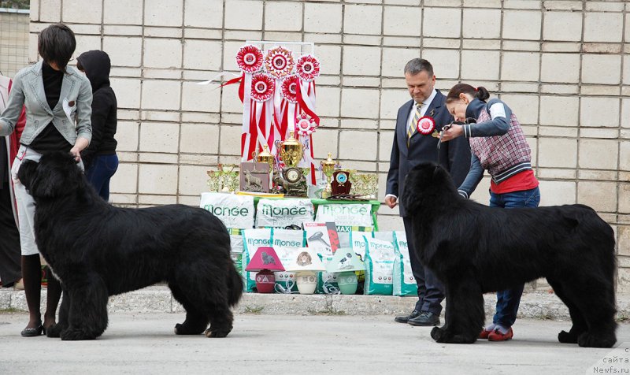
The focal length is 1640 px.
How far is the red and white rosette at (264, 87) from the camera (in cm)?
1456.9
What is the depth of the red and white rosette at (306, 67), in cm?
1448.1
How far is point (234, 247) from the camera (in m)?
13.194
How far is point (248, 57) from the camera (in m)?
14.525
